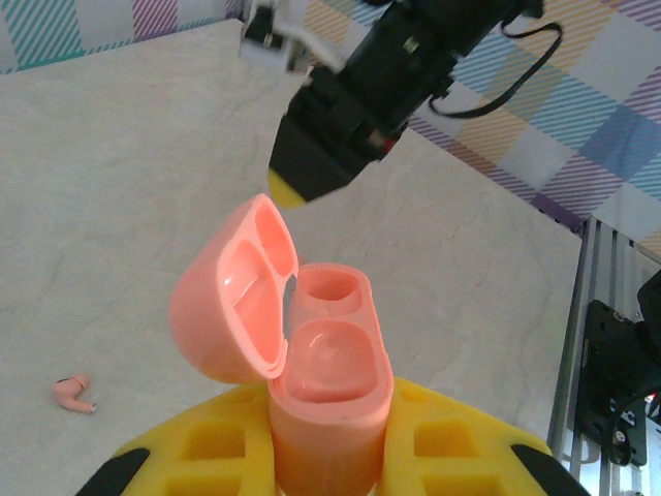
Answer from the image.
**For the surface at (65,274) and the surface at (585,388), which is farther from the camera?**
The surface at (585,388)

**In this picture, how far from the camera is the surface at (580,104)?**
24 in

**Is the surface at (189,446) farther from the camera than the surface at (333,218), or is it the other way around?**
The surface at (333,218)

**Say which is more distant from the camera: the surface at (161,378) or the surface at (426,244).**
The surface at (426,244)

